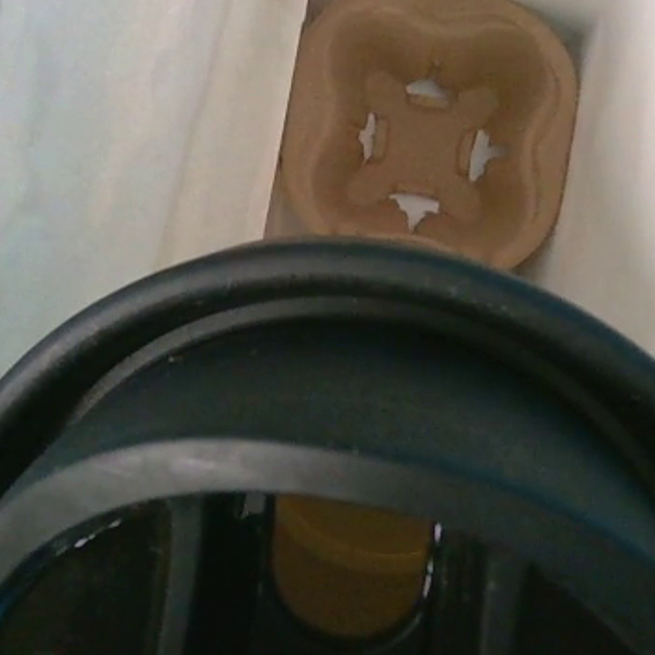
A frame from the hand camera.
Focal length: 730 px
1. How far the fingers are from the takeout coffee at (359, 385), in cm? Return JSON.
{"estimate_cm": 4.5}
